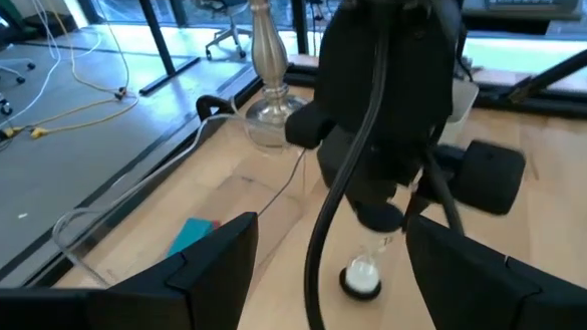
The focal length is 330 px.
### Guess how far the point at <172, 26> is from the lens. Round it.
397 cm

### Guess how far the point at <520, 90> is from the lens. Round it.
56 cm

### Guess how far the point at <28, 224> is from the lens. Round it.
172 cm

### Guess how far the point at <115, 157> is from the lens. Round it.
211 cm

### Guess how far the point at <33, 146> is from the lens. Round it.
232 cm

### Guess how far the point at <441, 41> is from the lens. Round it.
12 cm

